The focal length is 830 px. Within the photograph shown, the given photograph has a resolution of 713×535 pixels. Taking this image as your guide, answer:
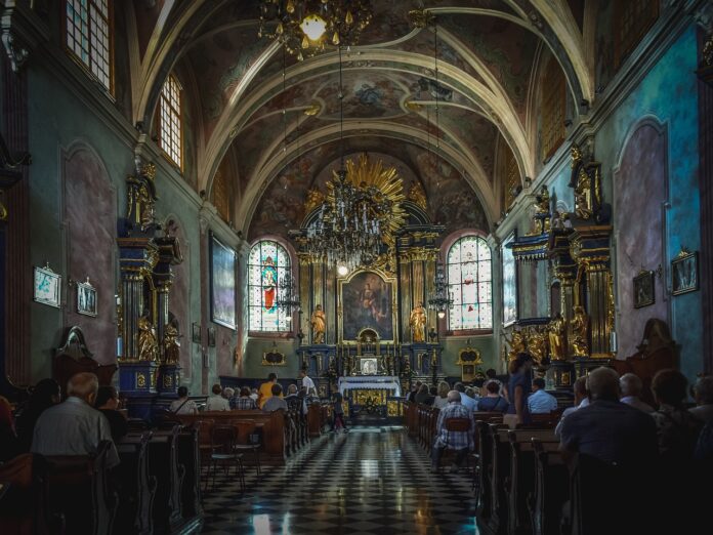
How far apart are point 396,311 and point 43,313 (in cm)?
1927

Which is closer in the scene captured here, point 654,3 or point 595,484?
point 595,484

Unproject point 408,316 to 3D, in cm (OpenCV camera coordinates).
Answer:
(187, 176, 3002)

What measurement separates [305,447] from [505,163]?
13029 mm

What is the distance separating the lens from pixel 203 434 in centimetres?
1154

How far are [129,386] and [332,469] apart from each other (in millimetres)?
4488

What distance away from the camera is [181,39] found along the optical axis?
57.7 feet

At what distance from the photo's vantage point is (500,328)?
27.6 metres

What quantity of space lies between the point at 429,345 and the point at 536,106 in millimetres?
10591

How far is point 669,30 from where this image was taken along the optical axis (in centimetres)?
1188

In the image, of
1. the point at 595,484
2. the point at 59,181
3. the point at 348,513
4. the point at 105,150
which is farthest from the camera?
the point at 105,150

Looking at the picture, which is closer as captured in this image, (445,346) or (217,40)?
(217,40)

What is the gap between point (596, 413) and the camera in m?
5.00

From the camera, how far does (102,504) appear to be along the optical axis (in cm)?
584

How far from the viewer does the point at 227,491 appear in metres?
10.6

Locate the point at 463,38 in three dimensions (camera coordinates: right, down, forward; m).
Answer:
(2.66, -5.70, 20.67)

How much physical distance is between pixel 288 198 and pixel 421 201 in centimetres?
490

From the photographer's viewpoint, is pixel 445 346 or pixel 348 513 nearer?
pixel 348 513

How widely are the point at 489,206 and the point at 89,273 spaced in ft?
55.4

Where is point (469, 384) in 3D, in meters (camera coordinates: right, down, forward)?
(3.89, 4.03, 28.52)

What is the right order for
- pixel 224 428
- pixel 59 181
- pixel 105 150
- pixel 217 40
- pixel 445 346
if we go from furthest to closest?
pixel 445 346
pixel 217 40
pixel 105 150
pixel 59 181
pixel 224 428

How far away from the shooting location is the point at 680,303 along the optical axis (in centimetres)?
1155

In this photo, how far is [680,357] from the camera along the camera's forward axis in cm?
1157
